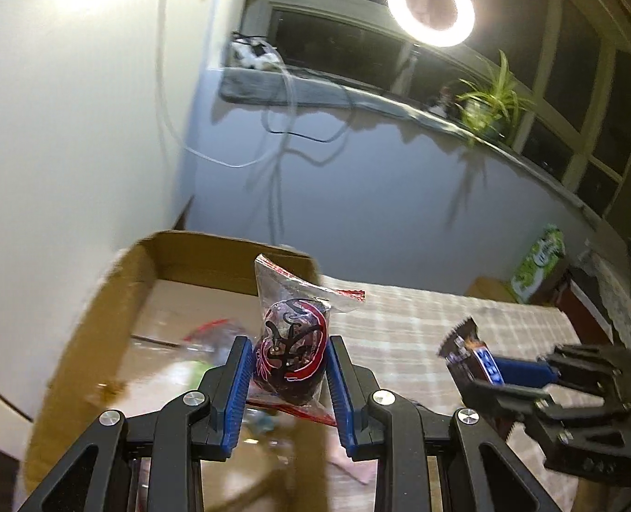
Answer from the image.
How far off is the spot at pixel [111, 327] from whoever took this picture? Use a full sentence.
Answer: From the lens, the spot at pixel [111, 327] is about 16.3 cm away.
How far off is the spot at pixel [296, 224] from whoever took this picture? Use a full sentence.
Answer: From the lens, the spot at pixel [296, 224] is about 68.4 cm away.
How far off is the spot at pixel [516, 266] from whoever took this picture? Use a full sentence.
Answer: From the lens, the spot at pixel [516, 266] is about 81.0 cm away.
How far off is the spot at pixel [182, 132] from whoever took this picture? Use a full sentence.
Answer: From the lens, the spot at pixel [182, 132] is about 43.1 cm away.
